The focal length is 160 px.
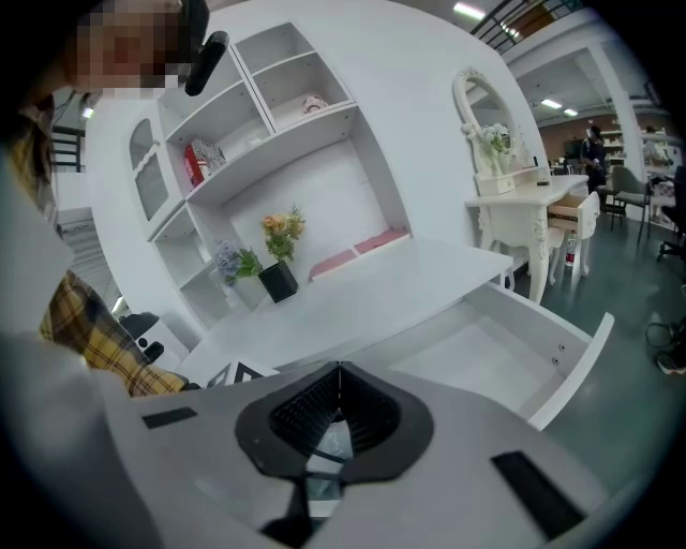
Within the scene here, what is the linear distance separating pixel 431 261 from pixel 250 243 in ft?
2.526

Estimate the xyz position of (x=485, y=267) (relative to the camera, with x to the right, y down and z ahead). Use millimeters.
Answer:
(252, -20, 232)

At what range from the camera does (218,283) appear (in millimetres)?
725

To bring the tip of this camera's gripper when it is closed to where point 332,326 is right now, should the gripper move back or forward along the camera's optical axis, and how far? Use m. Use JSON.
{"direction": "forward", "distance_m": 0.183}

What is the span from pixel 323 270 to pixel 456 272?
443mm

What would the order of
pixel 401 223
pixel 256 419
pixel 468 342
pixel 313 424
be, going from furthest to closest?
pixel 401 223, pixel 468 342, pixel 313 424, pixel 256 419

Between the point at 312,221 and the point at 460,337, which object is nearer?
the point at 460,337

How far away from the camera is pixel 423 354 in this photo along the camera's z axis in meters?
0.289

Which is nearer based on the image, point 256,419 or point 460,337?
point 256,419

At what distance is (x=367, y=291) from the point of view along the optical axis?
352mm

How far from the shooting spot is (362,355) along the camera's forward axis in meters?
0.360

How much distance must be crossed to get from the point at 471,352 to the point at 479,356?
1.8cm

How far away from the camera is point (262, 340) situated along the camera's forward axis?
1.140 feet

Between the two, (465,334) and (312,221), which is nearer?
(465,334)

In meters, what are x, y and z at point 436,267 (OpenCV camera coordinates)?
(0.196, -0.024, 0.310)

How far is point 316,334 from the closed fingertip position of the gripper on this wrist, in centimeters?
19.4

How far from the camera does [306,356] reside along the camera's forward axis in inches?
9.63

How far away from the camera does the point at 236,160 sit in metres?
0.396

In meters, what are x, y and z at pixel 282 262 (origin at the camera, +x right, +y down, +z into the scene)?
(-0.208, -0.057, 0.535)

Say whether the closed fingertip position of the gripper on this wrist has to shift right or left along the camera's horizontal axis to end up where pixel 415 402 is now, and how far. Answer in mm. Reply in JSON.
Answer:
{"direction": "right", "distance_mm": 36}

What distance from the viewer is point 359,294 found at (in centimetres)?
35.6

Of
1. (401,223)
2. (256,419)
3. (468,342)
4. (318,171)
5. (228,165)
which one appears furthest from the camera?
(318,171)

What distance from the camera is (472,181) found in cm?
69.6

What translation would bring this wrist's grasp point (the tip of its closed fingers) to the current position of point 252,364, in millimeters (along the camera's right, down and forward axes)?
(-89, 37, 40)

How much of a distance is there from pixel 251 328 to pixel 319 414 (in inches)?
17.65

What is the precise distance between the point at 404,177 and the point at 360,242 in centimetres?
38.8

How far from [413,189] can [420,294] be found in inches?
26.36
